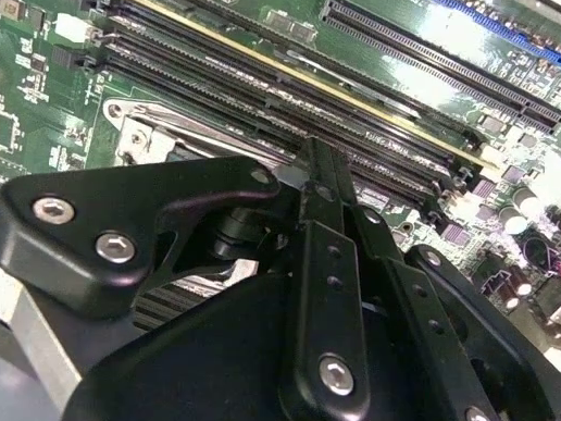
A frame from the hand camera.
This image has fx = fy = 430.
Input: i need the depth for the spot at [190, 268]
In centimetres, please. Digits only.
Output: 10.5
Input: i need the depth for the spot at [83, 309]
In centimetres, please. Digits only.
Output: 7.0
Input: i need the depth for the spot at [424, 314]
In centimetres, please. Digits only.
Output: 8.7
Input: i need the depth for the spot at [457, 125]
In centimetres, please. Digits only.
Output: 15.3
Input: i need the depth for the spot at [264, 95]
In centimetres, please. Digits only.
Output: 15.7
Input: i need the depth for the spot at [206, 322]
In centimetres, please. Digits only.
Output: 7.2
